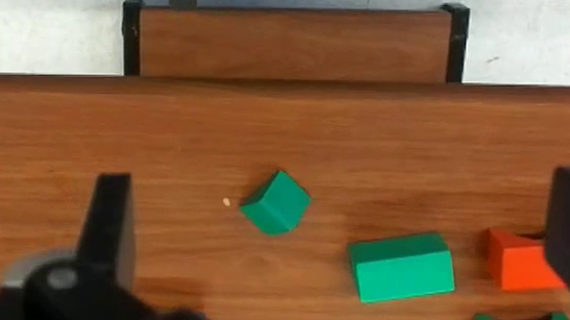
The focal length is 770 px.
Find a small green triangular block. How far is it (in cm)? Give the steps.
Position in the image: (277, 202)
Opposite edges: (257, 227), (299, 185)
Span in the image = sqrt((299 - 257)**2 + (227 - 185)**2) = 59 px
Real span ~ 3.8 cm
Distance = focal length * real span / span in the image = 770 * 3.8 / 59 = 49.6 cm
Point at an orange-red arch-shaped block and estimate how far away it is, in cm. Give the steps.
Position in the image: (522, 265)
Opposite edges: (525, 236), (525, 291)
Span in the image = 291 - 236 = 55 px
Real span ~ 3.6 cm
Distance = focal length * real span / span in the image = 770 * 3.6 / 55 = 50.4 cm
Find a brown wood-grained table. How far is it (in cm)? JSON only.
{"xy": [172, 125], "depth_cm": 49.2}
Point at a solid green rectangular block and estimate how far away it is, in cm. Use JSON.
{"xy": [402, 270], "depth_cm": 49.6}
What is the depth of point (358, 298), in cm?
51.9
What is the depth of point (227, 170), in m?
0.498
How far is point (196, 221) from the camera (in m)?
0.507
